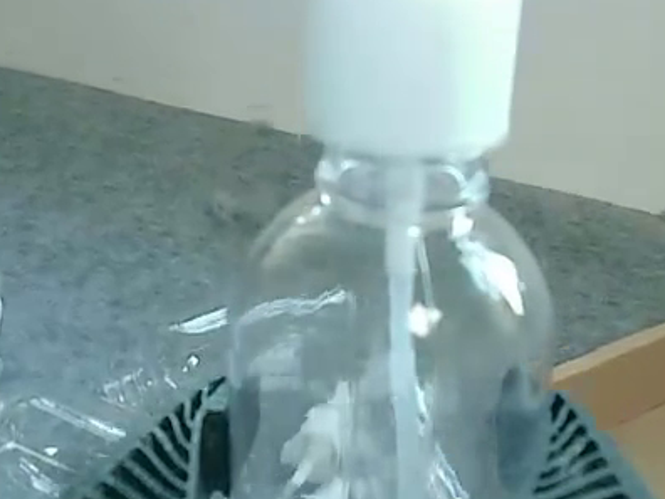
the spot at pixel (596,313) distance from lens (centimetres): 37
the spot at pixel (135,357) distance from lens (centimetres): 33
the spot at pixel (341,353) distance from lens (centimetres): 10
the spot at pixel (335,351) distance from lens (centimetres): 10
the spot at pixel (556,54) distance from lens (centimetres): 43
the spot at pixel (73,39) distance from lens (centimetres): 57
